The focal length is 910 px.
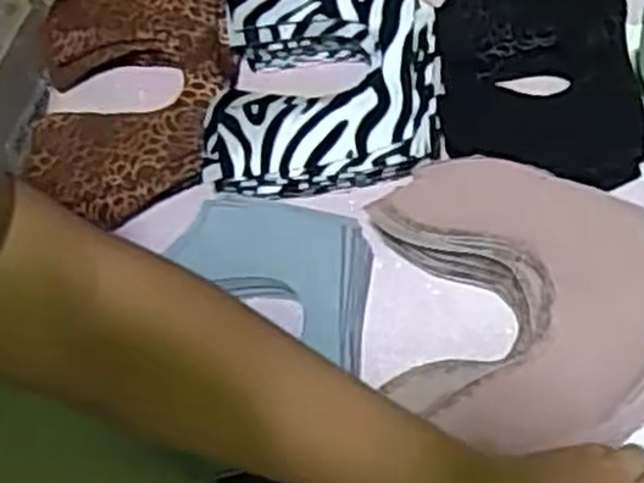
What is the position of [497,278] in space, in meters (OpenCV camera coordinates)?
(0.103, 0.022, 0.536)

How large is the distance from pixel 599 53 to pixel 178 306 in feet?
1.178

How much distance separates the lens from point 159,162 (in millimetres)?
588

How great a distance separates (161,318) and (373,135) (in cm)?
23.7

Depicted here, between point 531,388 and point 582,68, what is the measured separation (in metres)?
0.231

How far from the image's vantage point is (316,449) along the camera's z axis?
37.6cm

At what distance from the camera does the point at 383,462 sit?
1.252ft

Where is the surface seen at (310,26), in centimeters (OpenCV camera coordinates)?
(-0.8, -14.3, 59.4)

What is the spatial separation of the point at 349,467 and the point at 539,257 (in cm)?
18.8

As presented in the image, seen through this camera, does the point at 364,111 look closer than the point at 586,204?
No

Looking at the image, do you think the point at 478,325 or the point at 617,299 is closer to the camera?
the point at 617,299

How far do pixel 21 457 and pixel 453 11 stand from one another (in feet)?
1.249

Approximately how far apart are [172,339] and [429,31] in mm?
320

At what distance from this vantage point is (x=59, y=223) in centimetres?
34.5

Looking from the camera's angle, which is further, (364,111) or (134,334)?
(364,111)

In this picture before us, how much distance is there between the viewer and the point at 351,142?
0.562m

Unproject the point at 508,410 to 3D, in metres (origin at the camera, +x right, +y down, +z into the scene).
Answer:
(0.097, 0.087, 0.479)

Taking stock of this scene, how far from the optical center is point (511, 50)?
602 millimetres

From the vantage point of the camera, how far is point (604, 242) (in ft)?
1.641

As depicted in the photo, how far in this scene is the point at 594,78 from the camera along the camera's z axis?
1.903ft

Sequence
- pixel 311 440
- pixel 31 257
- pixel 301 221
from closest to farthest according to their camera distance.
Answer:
pixel 31 257, pixel 311 440, pixel 301 221

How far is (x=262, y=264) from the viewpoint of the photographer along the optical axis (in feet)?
1.807

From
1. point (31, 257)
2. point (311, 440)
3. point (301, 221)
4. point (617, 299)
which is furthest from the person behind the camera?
point (301, 221)
